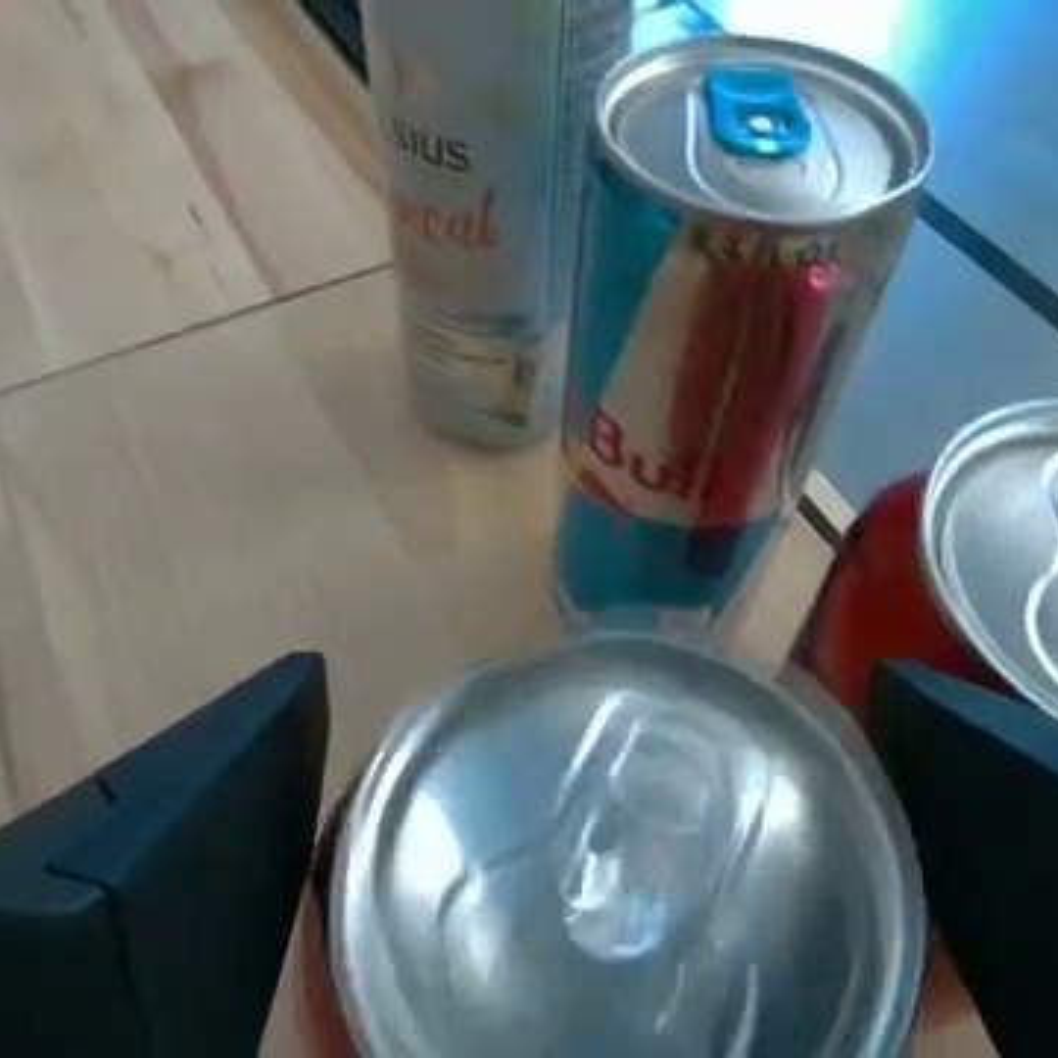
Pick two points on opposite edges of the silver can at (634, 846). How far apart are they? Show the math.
True span ≈ 5.4 cm
Endpoints: (342, 846), (912, 846)
Span in the image = 912 - 342 = 570 px
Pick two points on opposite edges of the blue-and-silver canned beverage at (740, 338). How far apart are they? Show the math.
True span ≈ 4.6 cm
Endpoints: (576, 320), (853, 351)
Span in the image = √((853 - 576)² + (351 - 320)²) = 279 px
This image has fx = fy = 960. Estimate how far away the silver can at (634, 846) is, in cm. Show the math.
Depth = focal length · true span / span in the image = 960 · 5.4 / 570 = 9.1 cm
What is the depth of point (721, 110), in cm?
14.7
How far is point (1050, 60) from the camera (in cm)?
224.6
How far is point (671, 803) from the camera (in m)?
0.092
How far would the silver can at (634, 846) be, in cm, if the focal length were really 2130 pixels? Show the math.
Depth = focal length · true span / span in the image = 2130 · 5.4 / 570 = 20.2 cm
